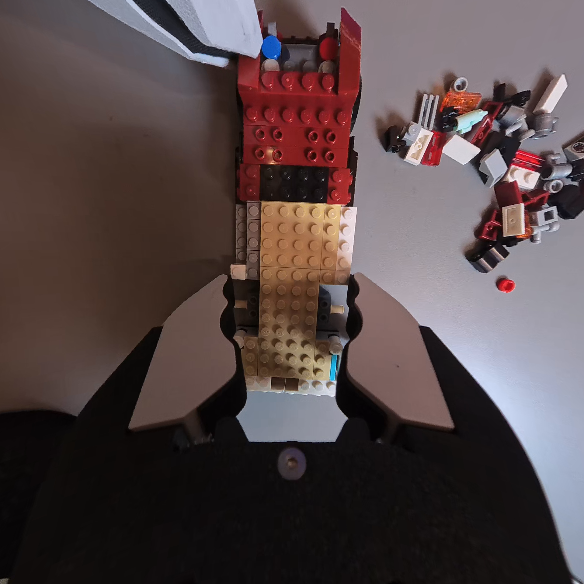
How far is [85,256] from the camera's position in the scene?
0.152m

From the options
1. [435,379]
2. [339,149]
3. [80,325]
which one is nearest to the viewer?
[435,379]

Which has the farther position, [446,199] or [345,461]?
[446,199]

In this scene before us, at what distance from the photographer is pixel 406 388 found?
69 millimetres

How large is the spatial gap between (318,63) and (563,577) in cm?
16.1

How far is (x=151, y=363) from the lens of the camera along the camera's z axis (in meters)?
0.076

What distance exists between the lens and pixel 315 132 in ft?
0.356

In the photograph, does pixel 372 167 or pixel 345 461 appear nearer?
pixel 345 461

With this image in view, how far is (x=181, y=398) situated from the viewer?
2.59 inches

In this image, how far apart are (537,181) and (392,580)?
0.182 metres

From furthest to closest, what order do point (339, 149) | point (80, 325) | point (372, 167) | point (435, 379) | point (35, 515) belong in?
point (80, 325), point (372, 167), point (339, 149), point (435, 379), point (35, 515)

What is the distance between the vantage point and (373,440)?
6.9 cm

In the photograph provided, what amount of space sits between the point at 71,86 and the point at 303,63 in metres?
0.128

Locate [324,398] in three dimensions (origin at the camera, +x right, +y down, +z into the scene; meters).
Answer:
(0.022, 0.073, 0.167)

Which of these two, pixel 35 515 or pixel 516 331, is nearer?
pixel 35 515

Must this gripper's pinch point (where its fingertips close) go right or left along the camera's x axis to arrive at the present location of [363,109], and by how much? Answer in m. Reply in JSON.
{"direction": "right", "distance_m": 0.039}

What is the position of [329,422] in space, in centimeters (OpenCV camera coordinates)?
(2.6, 9.1, 17.1)

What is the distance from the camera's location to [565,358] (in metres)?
0.155

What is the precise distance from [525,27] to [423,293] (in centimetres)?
13.9

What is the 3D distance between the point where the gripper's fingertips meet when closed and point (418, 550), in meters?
0.118

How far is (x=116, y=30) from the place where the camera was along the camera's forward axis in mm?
126

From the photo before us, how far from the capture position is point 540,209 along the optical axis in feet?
0.438

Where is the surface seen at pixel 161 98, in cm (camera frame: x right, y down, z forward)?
(-7.1, -10.5, 13.2)

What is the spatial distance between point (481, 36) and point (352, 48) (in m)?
0.083

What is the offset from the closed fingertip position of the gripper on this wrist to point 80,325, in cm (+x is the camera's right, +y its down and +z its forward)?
(-13.9, 3.0, 1.7)

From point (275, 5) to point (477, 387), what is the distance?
188 millimetres

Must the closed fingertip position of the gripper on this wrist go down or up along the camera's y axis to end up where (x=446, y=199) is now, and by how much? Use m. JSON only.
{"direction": "up", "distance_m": 0.044}
